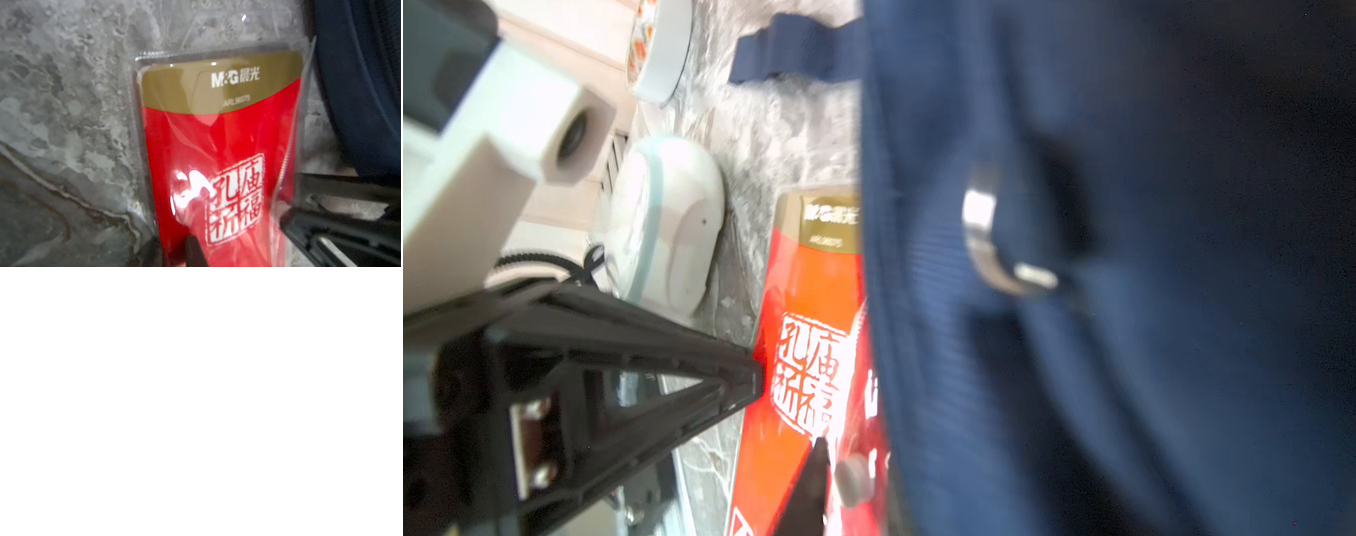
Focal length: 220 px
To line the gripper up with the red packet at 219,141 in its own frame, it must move 0.043 m up.
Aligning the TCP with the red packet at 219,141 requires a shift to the right.
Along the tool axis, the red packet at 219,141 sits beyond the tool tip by 0.015 m.
